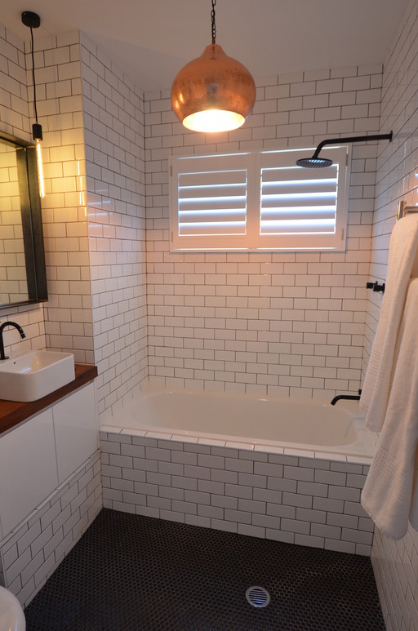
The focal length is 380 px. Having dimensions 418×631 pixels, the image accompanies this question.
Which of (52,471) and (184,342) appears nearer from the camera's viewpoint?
(52,471)

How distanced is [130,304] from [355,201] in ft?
5.86

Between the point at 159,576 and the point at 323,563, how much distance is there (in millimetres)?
900

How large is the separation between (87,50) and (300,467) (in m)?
2.66

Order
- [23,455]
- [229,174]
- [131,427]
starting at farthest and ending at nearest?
[229,174] → [131,427] → [23,455]

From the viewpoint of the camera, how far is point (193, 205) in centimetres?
304

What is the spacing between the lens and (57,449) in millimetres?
1983

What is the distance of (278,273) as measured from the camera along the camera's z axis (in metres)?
2.96

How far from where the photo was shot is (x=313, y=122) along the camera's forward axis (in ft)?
9.06

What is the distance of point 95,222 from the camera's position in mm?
2337

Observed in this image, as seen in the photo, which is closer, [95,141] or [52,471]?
[52,471]

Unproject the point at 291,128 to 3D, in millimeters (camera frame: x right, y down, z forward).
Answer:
(575, -1319, 2798)

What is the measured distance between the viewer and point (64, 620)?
171 cm

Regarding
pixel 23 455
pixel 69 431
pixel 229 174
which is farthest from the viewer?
pixel 229 174

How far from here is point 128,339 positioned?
114 inches

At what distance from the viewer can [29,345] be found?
229 centimetres

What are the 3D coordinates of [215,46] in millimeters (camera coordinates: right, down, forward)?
(22, -935, 1376)

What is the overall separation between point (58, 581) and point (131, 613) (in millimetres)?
449

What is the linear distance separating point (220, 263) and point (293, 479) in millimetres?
1638

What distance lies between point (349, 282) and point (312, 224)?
1.67 ft

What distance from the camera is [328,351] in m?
2.96

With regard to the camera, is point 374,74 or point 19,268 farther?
point 374,74

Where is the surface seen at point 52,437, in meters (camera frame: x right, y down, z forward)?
(-0.81, 0.63, 1.94)
